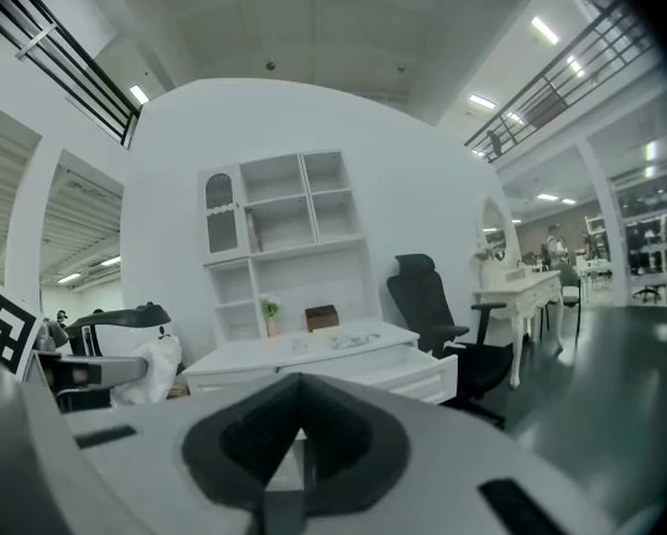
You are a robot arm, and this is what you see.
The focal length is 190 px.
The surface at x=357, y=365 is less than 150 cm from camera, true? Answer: Yes.
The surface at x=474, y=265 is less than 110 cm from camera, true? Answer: No.
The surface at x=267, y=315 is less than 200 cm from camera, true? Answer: Yes.
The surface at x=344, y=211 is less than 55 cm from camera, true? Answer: No.
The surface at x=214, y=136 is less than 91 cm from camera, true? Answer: No.
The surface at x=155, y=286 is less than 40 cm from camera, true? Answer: No.
